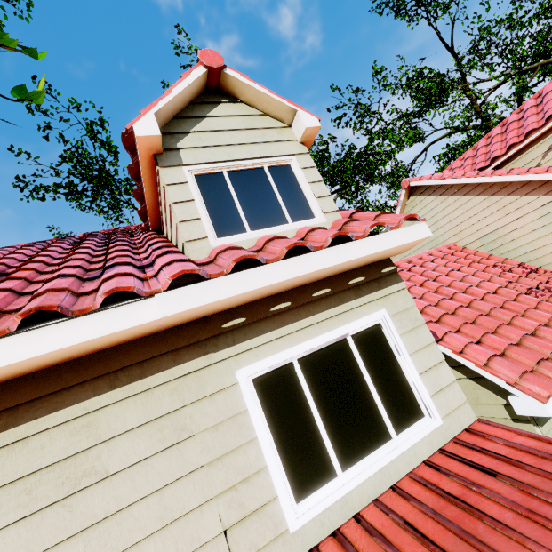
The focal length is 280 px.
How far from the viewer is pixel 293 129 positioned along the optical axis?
13.8 ft

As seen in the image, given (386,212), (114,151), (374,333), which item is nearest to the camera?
(374,333)

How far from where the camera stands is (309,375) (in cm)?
301

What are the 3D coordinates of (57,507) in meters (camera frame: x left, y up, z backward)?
(1.57, -1.66, -2.04)

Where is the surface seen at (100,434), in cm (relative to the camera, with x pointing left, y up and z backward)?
(139, -126, -226)

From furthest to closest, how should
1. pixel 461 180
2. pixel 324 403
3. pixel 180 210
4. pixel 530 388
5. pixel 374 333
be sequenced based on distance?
pixel 461 180, pixel 530 388, pixel 374 333, pixel 180 210, pixel 324 403

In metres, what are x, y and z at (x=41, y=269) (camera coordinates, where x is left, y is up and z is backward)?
(2.80, 0.08, -3.38)

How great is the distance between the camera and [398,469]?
114 inches

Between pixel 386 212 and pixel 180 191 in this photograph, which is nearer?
pixel 180 191

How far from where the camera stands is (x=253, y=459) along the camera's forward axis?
2524mm

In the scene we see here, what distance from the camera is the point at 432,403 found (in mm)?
3276

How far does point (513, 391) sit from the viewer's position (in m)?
4.69

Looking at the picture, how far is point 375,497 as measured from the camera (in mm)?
2716

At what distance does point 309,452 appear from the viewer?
274 centimetres

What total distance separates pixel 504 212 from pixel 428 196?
8.47 feet

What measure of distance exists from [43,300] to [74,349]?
43 centimetres

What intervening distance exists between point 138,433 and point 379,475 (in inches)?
90.5

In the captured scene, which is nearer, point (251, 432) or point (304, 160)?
point (251, 432)

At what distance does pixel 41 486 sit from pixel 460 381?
6.69 m

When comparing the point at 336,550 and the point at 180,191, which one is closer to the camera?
the point at 336,550

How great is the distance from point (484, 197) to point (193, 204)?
9.64 m

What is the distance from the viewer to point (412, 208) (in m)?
11.4

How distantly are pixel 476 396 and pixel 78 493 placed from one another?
647 cm
